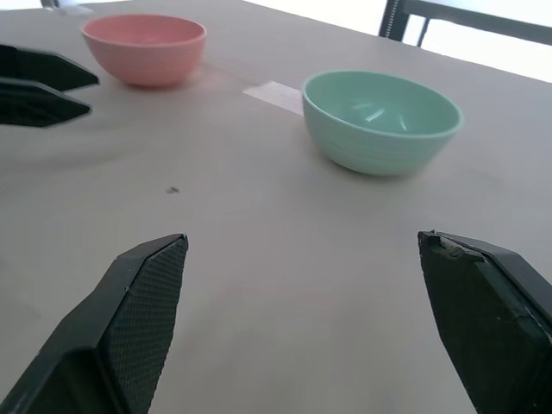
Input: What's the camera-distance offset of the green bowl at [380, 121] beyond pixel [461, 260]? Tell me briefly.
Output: Relative to the camera, the green bowl at [380, 121] is deeper than pixel [461, 260] by 10.0 inches.
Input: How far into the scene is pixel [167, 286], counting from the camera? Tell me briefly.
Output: The z-distance from the camera to pixel [167, 286] is 3.4 inches.
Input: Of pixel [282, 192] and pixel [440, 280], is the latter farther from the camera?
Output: No.
